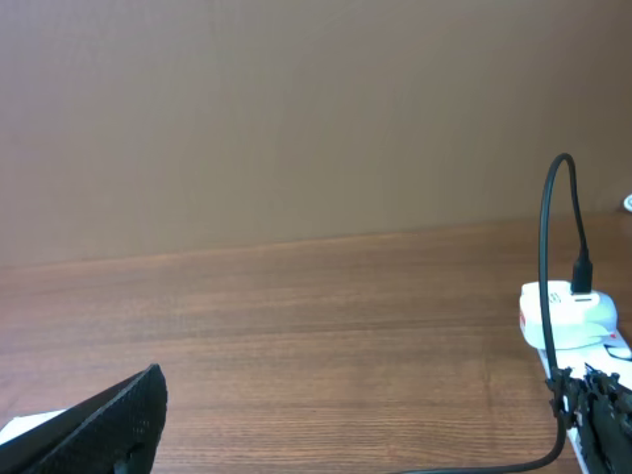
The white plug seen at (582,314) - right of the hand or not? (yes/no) Yes.
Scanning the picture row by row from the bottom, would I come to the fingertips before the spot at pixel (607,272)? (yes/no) Yes.
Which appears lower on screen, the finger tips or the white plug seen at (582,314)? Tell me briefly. The finger tips are lower in the photo.
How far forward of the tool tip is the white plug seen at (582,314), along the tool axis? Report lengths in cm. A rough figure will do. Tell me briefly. Roughly 20 cm.
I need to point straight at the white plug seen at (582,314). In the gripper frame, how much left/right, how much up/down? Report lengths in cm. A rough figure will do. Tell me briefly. It's 16 cm right and 12 cm down.
